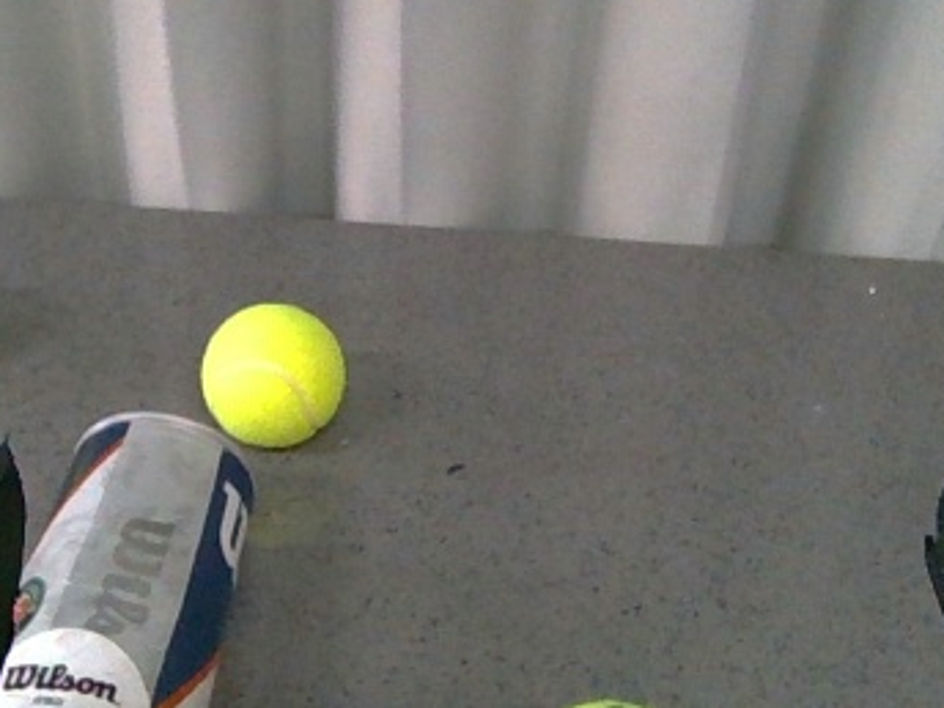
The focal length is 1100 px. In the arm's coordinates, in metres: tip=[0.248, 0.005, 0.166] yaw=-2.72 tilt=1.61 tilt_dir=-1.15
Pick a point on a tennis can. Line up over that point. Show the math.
Tennis can: at (119, 643)
Where the gripper would land: below the image
Gap right in the image ~ -0.092 m
Gap up in the image ~ 0.166 m
Image right, in the arm's axes = (cos(yaw), sin(yaw)) = (cos(-2.72), sin(-2.72)) = (-0.912, -0.409)
Image up, in the arm's axes = (-sin(yaw), cos(yaw)) = (0.409, -0.912)
Move = gap right * image right + gap up * image up = -0.092 * (-0.912, -0.409) + 0.166 * (0.409, -0.912) = (0.152, -0.114) m
New position = tip + move = (0.248, 0.005) + (0.152, -0.114) = (0.400, -0.109) m
Length of the move = sqrt(0.152**2 + (-0.114)**2) = 0.190 m
Lined up already (within 0.02 m)? 0.190 >= 0.02, so no
